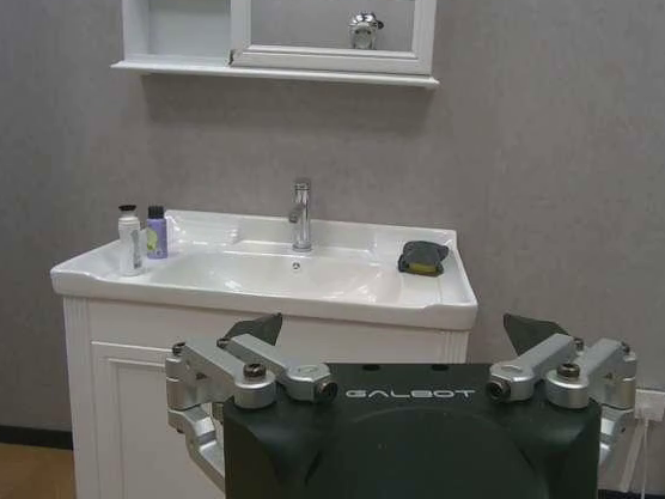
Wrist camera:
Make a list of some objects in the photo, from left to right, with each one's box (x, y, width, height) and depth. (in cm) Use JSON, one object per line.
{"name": "white sink cabinet", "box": [51, 211, 426, 288], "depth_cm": 100.4}
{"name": "white bottle", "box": [118, 205, 24, 71], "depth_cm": 90.4}
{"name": "purple bottle", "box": [147, 206, 22, 54], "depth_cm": 101.5}
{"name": "silver faucet", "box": [288, 178, 24, 73], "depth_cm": 112.9}
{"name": "dark gray cloth", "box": [398, 241, 52, 35], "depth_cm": 104.7}

